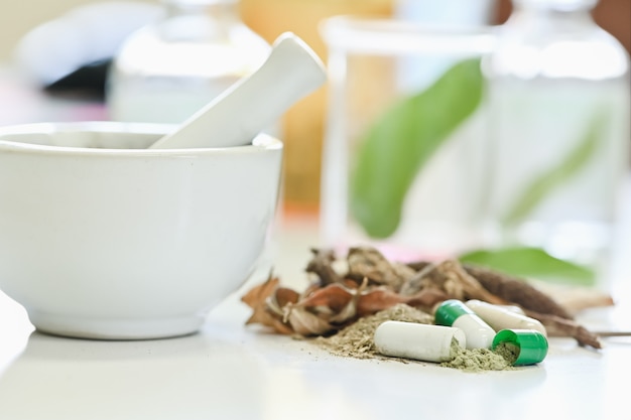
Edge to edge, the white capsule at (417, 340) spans 8 mm.
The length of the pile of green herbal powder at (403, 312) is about 45 mm.
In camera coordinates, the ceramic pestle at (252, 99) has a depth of 418 mm.
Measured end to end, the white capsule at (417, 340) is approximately 20 mm.
